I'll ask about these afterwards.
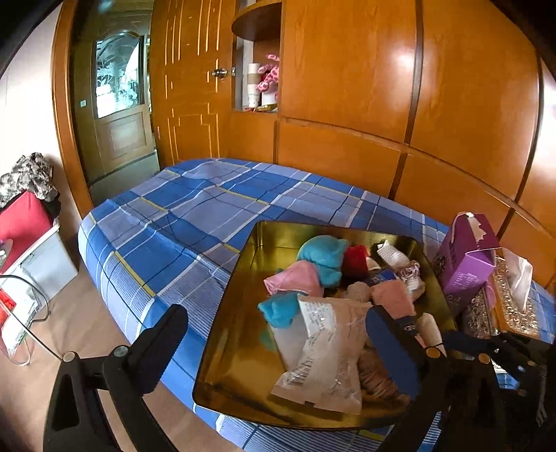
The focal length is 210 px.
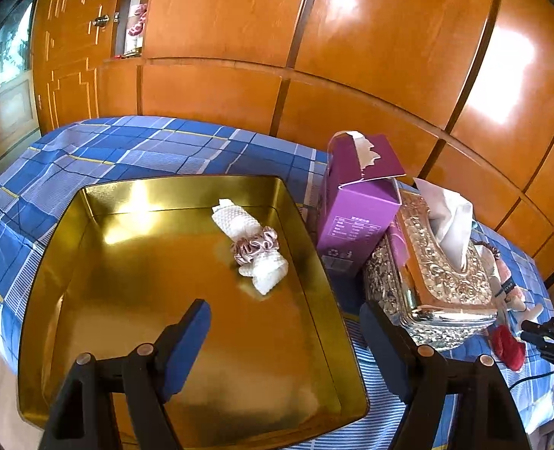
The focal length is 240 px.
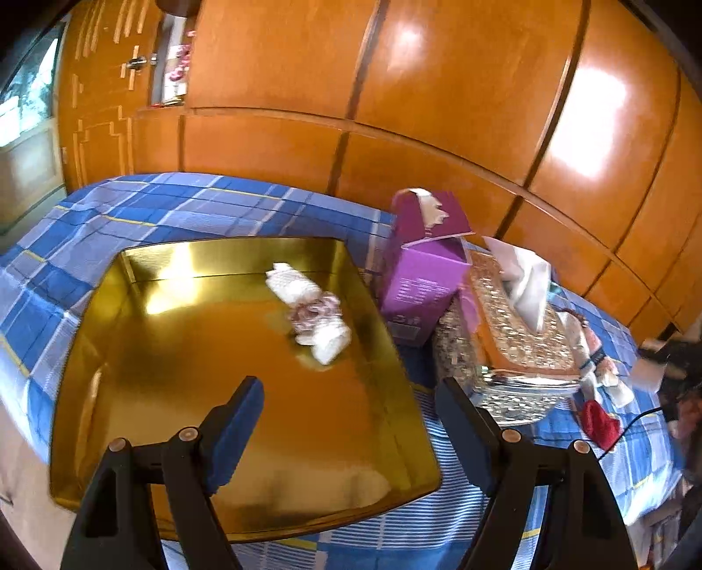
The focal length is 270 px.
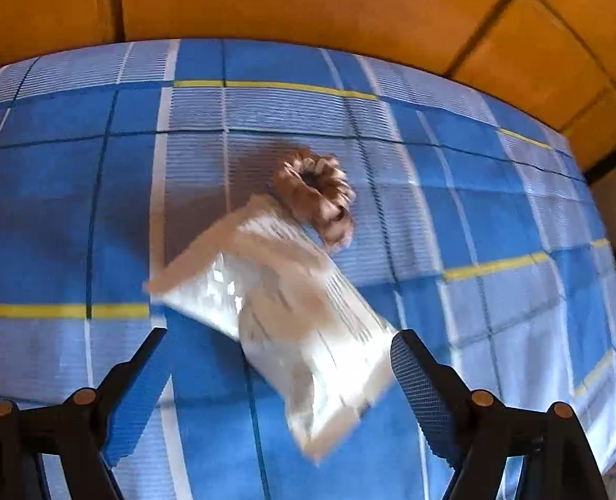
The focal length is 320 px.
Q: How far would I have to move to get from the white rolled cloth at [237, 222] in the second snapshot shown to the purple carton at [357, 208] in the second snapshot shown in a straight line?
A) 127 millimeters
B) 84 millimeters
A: A) 127 millimeters
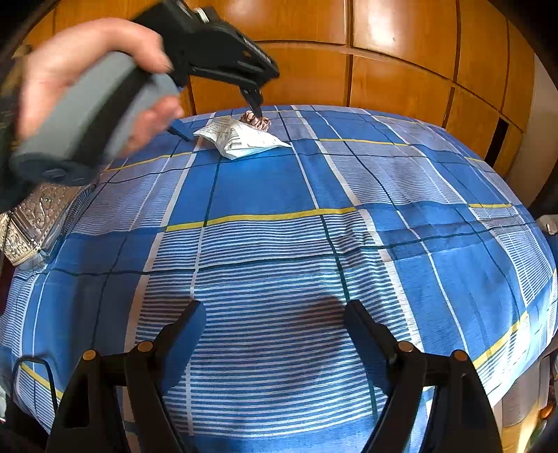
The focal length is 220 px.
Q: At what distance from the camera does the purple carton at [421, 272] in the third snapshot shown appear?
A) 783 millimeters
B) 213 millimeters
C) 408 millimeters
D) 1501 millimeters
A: B) 213 millimeters
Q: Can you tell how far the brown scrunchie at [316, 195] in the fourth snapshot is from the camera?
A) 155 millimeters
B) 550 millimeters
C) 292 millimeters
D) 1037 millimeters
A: A) 155 millimeters
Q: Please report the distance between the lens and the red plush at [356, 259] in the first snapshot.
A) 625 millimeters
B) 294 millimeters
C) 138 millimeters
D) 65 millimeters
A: B) 294 millimeters
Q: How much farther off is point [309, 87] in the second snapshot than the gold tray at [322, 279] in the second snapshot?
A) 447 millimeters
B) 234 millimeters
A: B) 234 millimeters
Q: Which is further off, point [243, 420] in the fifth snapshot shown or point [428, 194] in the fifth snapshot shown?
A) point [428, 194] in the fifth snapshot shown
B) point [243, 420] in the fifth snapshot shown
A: A) point [428, 194] in the fifth snapshot shown
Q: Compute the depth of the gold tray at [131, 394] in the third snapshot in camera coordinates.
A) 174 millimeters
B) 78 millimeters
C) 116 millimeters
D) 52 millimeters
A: A) 174 millimeters
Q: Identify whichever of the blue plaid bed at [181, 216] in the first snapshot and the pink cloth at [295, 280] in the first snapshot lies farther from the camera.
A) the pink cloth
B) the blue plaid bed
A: B) the blue plaid bed
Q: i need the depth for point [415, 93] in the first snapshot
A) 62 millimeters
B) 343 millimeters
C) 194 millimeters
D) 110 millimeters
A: B) 343 millimeters
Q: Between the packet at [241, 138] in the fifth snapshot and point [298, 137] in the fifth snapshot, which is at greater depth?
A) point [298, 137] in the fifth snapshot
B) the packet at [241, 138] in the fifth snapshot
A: A) point [298, 137] in the fifth snapshot
